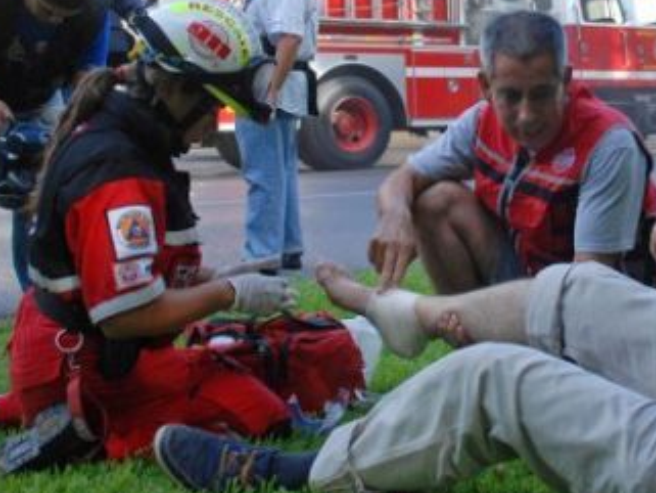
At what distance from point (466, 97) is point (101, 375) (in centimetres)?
1257

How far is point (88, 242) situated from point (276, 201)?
3.65 meters

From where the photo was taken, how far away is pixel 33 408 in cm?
346

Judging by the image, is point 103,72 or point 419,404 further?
point 103,72

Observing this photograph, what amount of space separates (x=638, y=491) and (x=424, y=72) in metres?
13.1

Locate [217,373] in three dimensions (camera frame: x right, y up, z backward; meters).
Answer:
(-0.29, -0.33, -3.51)

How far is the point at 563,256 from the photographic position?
376 cm

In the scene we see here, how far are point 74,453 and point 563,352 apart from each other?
49.9 inches

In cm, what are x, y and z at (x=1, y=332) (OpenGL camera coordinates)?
(-131, -34, -543)

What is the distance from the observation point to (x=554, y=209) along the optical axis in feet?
12.1

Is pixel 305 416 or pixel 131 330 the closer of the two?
pixel 131 330

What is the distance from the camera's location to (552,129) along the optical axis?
3560 mm

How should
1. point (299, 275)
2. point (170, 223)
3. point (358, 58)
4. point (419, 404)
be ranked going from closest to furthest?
point (419, 404), point (170, 223), point (299, 275), point (358, 58)

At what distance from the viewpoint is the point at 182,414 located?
11.1 feet

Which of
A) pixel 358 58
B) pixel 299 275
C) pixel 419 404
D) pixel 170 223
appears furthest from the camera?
pixel 358 58

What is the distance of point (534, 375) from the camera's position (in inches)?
99.2

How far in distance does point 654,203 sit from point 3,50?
2699mm

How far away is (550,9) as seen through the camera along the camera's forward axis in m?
15.8

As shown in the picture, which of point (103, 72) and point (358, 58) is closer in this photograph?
point (103, 72)

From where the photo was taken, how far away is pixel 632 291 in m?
2.80

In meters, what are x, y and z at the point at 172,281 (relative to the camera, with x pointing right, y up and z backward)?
(-0.38, -0.08, -3.29)

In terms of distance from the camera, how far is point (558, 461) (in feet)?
8.24

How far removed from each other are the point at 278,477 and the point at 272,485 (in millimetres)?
23
